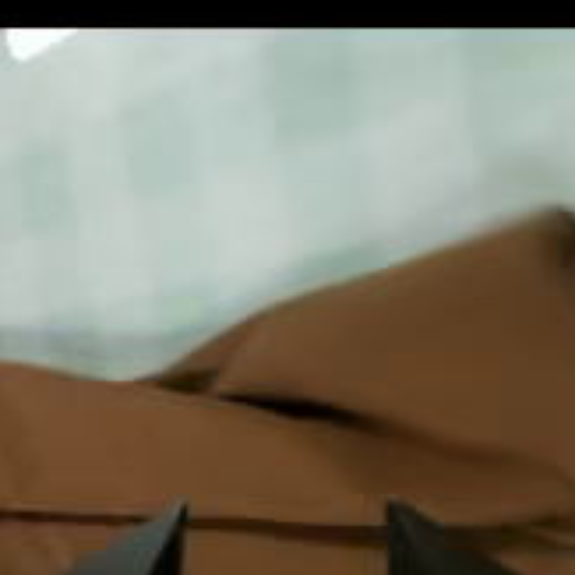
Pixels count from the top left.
The surface at <396, 202> and the surface at <220, 566> sit about 169 mm from each other.
The surface at <171, 530> and the surface at <418, 287> sit about 129 mm from each other.
The surface at <336, 234> and the surface at <227, 280> sit about 56 mm from each other.
The camera sees the surface at <396, 202> at a depth of 280 mm.
Seen from the camera, of the surface at <220, 566> and the surface at <418, 287> the further one is the surface at <220, 566>.
The photo places the surface at <336, 234> at a depth of 296 mm.
Measured from the camera, the surface at <492, 513> is 249 mm away.
